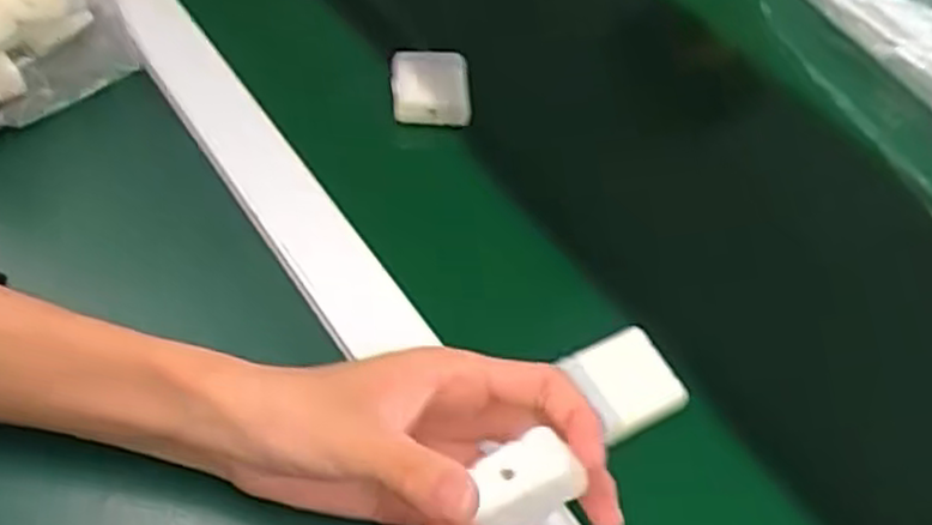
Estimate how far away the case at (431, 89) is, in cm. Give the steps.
Edge pixels: (390, 90), (470, 90)
Real size: about 4.9 cm
Size in pixels = 470 - 390 = 80 px
Focal length: about 920 px
Depth = focal length * real size / size in pixels = 920 * 4.9 / 80 = 56.4 cm
